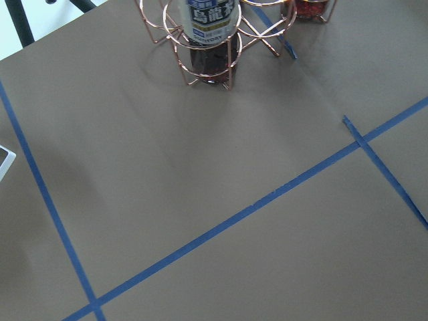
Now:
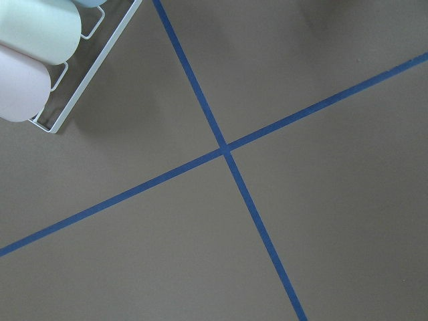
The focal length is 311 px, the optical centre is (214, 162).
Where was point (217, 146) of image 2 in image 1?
[87, 302]
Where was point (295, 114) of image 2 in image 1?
[164, 259]
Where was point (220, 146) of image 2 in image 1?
[90, 302]
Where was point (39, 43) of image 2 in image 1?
out of view
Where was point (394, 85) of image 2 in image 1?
[259, 219]
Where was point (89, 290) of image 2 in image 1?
out of view
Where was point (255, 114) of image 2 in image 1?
[124, 263]
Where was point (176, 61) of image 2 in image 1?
[47, 214]
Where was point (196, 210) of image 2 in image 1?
out of view
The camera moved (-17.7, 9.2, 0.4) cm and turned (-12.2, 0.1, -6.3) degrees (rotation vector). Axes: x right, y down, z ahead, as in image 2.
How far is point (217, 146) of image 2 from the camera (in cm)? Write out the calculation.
In image 1: (87, 302)
Lens distortion: small
Corrected for the turn = (87, 302) rotated by (12.2, -0.1, 6.3) degrees = (84, 215)
Disparity in x = 84 - 217 = -133 px
Pixels from centre = 84 - 214 = -130 px
Depth = (focal length · move right - pixels from centre · move ahead) / disparity = (311 · (-17.7) - (-130) · 0.4) / (-133) = (-5504.7 - (-52)) / (-133) = -5452.7 / (-133) = 41.0 cm
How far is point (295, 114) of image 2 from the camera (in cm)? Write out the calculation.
In image 1: (164, 259)
Lens distortion: small
Corrected for the turn = (164, 259) rotated by (12.2, -0.1, 6.3) degrees = (159, 184)
Disparity in x = 159 - 295 = -136 px
Pixels from centre = 159 - 214 = -55 px
Depth = (focal length · move right - pixels from centre · move ahead) / disparity = (311 · (-17.7) - (-55) · 0.4) / (-136) = (-5504.7 - (-22)) / (-136) = -5482.7 / (-136) = 40.3 cm
